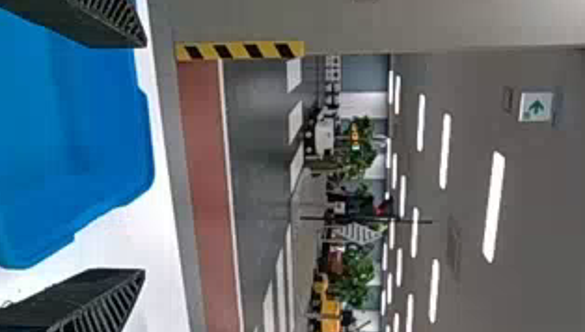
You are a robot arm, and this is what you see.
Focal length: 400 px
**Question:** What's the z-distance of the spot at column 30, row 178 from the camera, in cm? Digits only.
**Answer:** 41.3

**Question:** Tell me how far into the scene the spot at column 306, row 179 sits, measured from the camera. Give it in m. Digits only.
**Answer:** 9.147

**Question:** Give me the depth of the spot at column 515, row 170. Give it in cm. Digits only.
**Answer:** 399.3

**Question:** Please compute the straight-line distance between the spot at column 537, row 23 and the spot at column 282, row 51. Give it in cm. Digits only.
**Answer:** 140.3

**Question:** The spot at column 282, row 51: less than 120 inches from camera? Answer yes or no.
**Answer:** yes

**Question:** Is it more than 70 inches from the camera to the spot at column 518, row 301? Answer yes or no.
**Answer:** yes

